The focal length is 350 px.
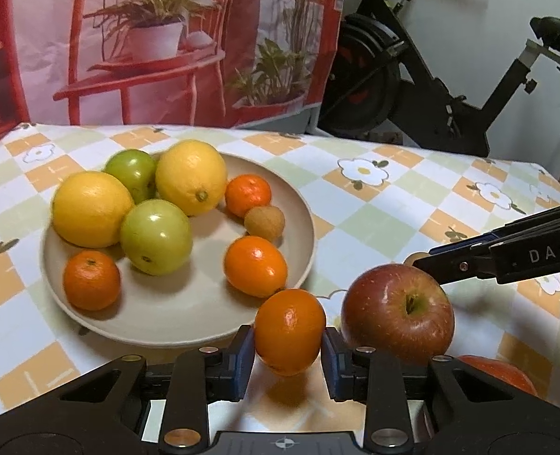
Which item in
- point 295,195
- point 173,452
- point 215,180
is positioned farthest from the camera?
point 295,195

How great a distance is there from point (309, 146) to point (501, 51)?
47.75 inches

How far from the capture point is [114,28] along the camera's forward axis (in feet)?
1.942

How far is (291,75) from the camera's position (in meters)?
1.105

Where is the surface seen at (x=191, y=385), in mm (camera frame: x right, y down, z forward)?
(-23, 40, 81)

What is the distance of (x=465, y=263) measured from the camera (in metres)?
0.175

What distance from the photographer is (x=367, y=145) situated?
1.428 feet

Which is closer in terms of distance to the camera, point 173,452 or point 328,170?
point 173,452

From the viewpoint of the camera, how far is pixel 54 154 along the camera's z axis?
34.0 centimetres

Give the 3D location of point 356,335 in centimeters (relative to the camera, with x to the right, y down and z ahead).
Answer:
(4.0, 5.5, 17.3)

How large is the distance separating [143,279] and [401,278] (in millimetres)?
163

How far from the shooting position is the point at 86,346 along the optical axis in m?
0.183

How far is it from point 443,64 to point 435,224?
50.10 inches

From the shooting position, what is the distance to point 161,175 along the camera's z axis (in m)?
0.243

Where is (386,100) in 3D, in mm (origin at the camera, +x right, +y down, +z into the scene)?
(403, -489, 1241)

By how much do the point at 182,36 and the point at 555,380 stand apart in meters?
0.903

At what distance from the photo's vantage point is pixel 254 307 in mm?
215

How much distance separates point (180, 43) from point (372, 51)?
29.48 inches

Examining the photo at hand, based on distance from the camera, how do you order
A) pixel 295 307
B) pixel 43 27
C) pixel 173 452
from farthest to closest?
pixel 43 27 → pixel 295 307 → pixel 173 452

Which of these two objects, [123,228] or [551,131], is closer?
[123,228]

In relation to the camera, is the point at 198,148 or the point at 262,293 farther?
the point at 198,148

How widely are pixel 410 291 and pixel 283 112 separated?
1.098 m

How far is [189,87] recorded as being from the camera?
83.4 cm
